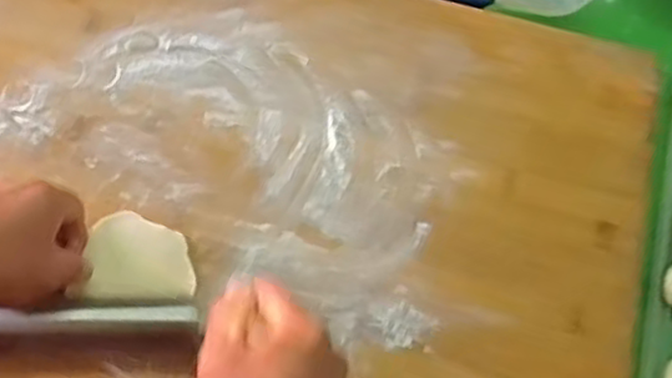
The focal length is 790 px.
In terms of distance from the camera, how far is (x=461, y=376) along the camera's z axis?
22.47 inches

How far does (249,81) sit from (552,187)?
236 mm

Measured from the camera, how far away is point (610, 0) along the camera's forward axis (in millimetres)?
718

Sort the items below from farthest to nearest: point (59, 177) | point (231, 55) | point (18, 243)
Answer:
point (231, 55)
point (59, 177)
point (18, 243)

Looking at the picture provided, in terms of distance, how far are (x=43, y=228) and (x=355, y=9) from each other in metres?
0.31

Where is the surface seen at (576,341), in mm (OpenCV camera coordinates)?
(163, 106, 599)

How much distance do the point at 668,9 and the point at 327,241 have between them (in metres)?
0.36

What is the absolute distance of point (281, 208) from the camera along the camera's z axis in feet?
1.91

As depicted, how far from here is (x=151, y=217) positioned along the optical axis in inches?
21.90

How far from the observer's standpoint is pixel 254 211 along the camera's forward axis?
22.73 inches

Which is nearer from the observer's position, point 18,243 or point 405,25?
point 18,243

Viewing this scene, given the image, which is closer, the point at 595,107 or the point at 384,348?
the point at 384,348

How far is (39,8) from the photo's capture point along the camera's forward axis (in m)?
0.58

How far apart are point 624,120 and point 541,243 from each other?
11.8cm

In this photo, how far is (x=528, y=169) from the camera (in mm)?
628

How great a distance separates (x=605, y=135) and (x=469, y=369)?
8.17 inches

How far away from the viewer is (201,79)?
23.45 inches

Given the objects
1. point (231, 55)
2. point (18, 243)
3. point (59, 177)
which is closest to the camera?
point (18, 243)

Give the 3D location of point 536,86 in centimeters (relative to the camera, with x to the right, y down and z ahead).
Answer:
(14.7, -7.8, 64.6)

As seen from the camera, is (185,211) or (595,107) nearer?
(185,211)

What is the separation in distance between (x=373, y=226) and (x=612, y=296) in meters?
0.18

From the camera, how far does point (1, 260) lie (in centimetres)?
41.6

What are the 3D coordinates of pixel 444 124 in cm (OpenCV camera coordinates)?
(7.8, -4.9, 62.7)
